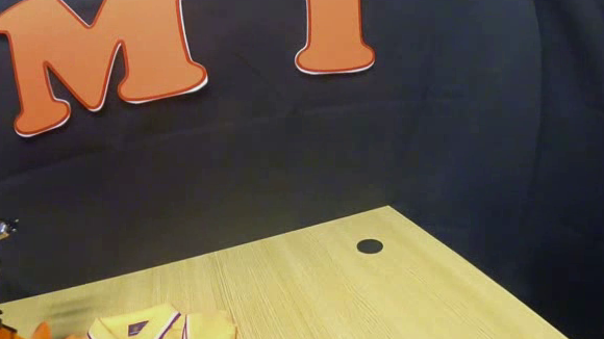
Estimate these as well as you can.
- Which is nearer in depth, pixel (x=471, y=86) or pixel (x=72, y=55)?
- pixel (x=72, y=55)
- How much further from the camera does pixel (x=424, y=120) appear to be than pixel (x=376, y=321)?
- 30.4 cm
- What's the distance from my viewpoint to pixel (x=553, y=114)?
- 70.3 cm
